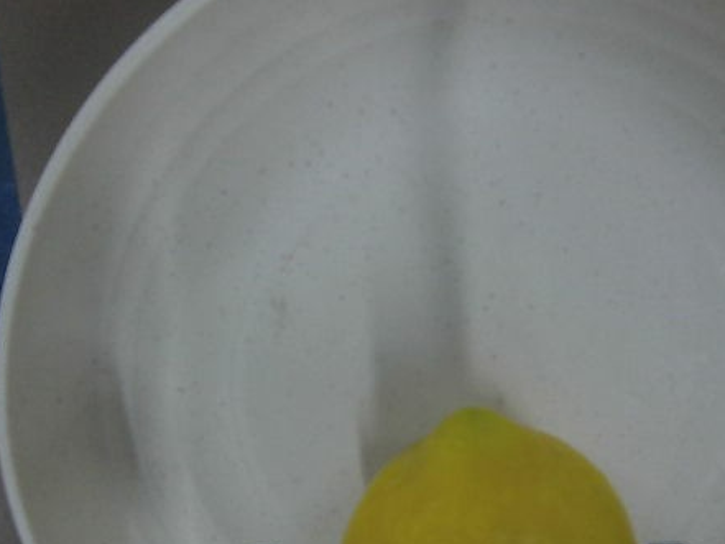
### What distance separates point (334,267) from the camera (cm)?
16.3 centimeters

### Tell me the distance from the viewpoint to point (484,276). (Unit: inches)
6.5 inches

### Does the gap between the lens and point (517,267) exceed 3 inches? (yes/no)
yes

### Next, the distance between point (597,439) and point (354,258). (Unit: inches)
2.8 inches

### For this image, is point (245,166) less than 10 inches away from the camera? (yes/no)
yes

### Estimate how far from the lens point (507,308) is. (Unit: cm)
16.5 centimeters

